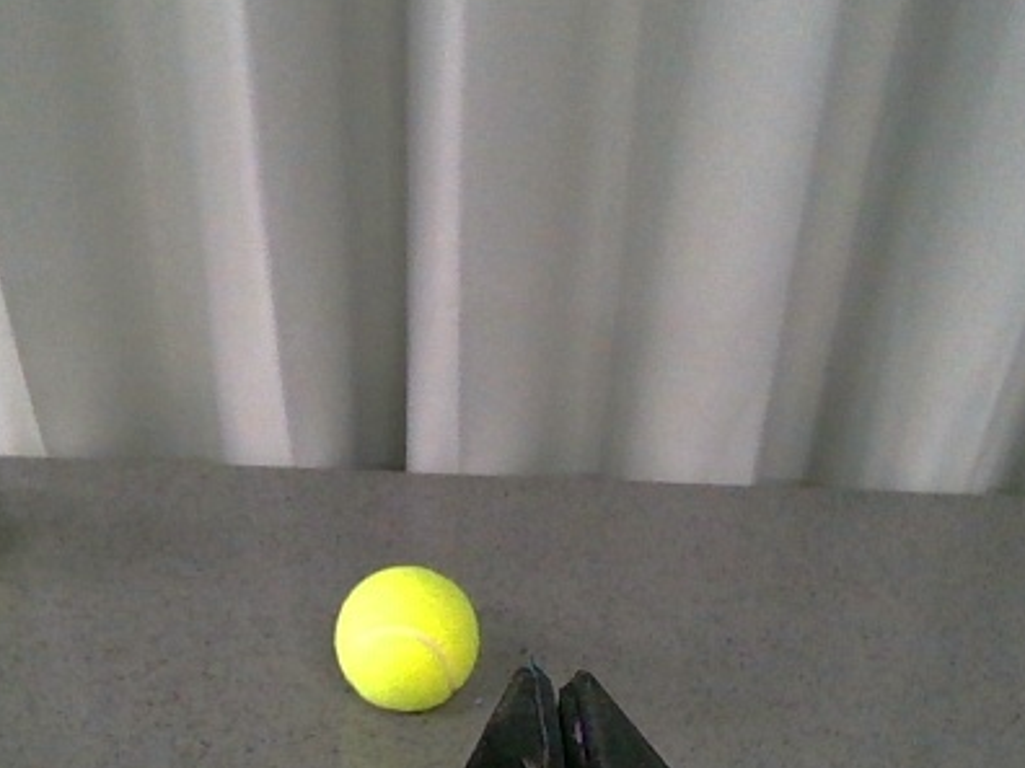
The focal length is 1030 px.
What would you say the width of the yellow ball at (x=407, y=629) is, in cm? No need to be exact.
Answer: Just about 7 cm.
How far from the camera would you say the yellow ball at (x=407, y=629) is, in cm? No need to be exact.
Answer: 46 cm or so.
